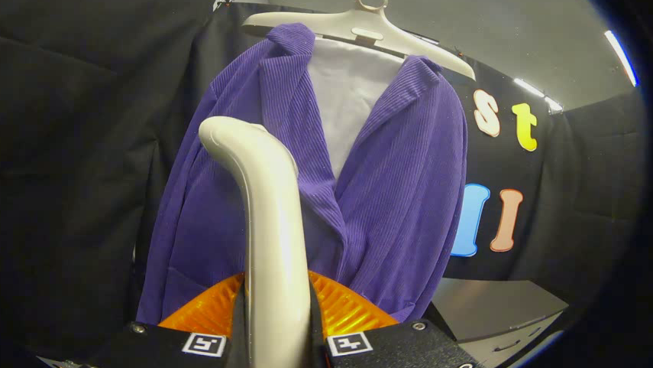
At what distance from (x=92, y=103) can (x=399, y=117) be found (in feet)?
2.419

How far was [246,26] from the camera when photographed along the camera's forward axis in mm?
316

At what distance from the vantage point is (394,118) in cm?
26.5

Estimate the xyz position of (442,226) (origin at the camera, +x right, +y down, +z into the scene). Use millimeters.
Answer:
(148, 63, 288)

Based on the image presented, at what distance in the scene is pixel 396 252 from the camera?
271 mm

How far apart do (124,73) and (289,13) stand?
567 millimetres

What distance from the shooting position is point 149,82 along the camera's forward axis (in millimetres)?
601

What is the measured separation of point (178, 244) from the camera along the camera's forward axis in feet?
0.779

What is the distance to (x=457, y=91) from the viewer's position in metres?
0.892

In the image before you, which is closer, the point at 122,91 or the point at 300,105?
the point at 300,105

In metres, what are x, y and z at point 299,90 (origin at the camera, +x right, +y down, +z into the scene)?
(-0.025, -0.106, 0.233)

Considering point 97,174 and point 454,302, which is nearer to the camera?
point 454,302

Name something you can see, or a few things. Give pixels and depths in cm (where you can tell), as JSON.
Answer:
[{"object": "cream steamer handle", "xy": [269, 239], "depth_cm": 11.6}, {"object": "white shirt", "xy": [350, 102], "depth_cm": 28.1}, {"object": "pale hanger", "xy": [361, 29]}, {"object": "purple ribbed jacket", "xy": [392, 186], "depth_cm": 26.3}]

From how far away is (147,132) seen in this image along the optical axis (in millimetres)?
632

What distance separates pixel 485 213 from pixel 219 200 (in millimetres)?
969

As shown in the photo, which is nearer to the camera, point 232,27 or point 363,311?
point 363,311

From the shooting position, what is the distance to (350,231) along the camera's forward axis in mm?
253

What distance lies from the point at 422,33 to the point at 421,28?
0.086 metres
